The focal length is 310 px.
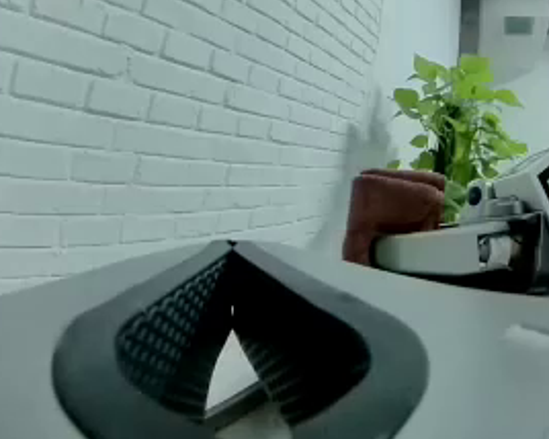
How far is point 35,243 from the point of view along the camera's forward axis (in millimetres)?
469

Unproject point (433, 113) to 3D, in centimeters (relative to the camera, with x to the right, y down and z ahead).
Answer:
(71.8, -41.9, 127.0)

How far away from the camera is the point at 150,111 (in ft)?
1.758

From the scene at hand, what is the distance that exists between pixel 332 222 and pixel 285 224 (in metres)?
0.356

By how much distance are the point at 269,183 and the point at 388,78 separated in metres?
0.976

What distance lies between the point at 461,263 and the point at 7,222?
59.0 cm

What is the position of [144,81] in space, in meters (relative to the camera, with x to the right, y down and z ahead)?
(-0.242, -0.244, 0.498)

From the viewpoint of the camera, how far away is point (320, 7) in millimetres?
820

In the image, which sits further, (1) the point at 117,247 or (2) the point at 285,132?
(2) the point at 285,132

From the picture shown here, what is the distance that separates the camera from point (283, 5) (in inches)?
27.39

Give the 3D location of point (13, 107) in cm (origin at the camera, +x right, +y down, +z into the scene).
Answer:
(-39.4, -13.6, 35.0)

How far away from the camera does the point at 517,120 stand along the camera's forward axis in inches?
117.15

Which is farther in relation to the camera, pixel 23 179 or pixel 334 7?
pixel 334 7

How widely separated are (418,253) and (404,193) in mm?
43

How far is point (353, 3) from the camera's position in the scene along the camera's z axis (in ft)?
3.179

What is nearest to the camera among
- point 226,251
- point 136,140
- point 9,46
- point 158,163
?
point 226,251

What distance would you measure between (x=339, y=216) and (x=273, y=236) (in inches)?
17.84

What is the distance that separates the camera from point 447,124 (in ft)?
4.145

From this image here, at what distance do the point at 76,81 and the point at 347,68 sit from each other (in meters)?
0.962

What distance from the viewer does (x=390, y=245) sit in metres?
0.227

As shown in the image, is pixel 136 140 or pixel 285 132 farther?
pixel 285 132

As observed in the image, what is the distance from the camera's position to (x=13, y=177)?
0.396m

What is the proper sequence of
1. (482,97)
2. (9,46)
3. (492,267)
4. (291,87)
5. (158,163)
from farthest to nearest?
1. (482,97)
2. (291,87)
3. (158,163)
4. (9,46)
5. (492,267)
